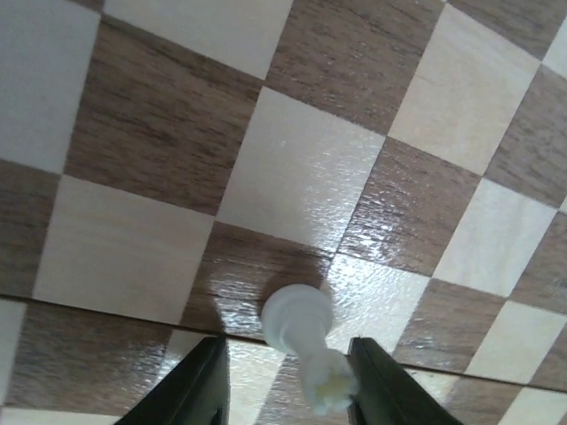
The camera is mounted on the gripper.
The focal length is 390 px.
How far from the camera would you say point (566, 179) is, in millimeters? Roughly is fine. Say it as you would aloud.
one hundred seven millimetres
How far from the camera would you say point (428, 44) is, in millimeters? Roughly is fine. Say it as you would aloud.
eighty-five millimetres
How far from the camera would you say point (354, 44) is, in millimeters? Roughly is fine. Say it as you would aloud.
eighty millimetres
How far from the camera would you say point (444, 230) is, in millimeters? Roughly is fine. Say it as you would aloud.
one hundred two millimetres
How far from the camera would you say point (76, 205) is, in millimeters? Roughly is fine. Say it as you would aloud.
seventy-seven millimetres
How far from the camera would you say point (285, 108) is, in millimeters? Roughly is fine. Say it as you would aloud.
eighty-one millimetres
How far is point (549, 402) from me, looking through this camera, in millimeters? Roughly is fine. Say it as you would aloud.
one hundred forty-three millimetres
